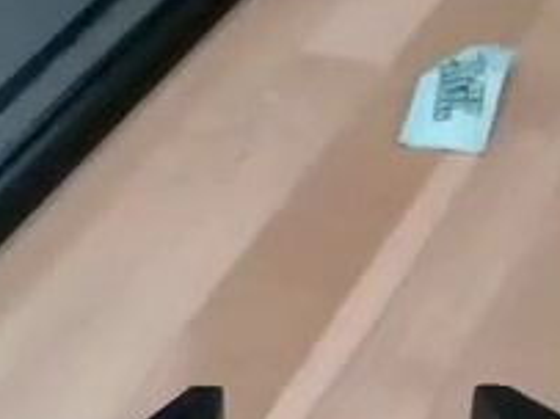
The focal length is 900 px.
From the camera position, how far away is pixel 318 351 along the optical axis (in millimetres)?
299

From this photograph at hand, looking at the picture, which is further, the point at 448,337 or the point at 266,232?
the point at 266,232

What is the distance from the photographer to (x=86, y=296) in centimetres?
33.5

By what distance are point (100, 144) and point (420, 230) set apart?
154 mm

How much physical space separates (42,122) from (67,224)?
0.05 m

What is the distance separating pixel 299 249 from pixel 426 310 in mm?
56

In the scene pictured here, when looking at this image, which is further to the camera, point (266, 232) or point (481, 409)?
point (266, 232)

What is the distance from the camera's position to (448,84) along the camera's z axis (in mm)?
373

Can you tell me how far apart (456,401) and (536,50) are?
18.1 cm

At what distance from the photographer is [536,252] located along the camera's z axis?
314mm

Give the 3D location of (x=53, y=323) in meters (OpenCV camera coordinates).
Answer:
(-0.085, 0.043, 0.329)

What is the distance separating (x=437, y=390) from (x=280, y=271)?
77 millimetres

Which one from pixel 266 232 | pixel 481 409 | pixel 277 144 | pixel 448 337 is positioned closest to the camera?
pixel 481 409

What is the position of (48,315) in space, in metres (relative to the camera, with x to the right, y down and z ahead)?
(-0.088, 0.040, 0.331)

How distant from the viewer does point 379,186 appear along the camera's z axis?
0.35 metres

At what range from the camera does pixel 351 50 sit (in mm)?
418

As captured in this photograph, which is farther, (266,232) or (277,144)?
(277,144)

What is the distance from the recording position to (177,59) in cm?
43.4

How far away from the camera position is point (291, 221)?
346mm

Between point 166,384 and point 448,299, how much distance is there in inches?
3.94

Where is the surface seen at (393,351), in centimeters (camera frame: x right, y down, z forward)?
(3.7, 4.7, 29.4)

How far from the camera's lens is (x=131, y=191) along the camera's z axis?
0.37m

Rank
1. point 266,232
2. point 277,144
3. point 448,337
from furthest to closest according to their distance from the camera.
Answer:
point 277,144
point 266,232
point 448,337
